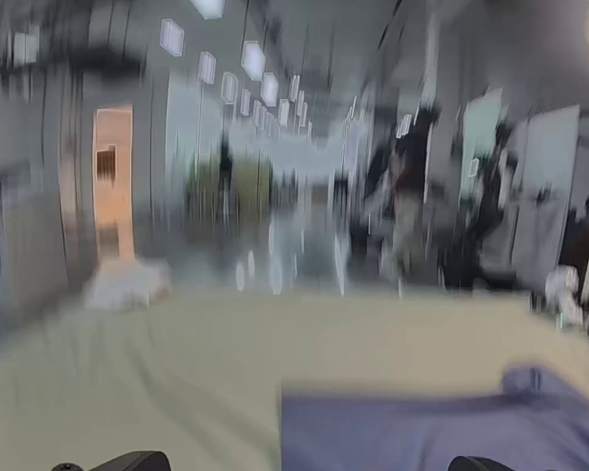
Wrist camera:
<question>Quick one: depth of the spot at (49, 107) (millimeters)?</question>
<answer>6056</answer>
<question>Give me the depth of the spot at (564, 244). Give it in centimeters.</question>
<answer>240.4</answer>
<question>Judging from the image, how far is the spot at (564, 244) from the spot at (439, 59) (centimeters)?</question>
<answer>463.3</answer>
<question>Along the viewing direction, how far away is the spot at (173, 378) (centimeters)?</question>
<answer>60.6</answer>
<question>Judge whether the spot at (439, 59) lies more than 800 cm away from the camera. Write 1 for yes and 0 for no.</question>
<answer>0</answer>
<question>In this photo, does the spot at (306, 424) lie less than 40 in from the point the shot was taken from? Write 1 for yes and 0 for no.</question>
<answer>1</answer>
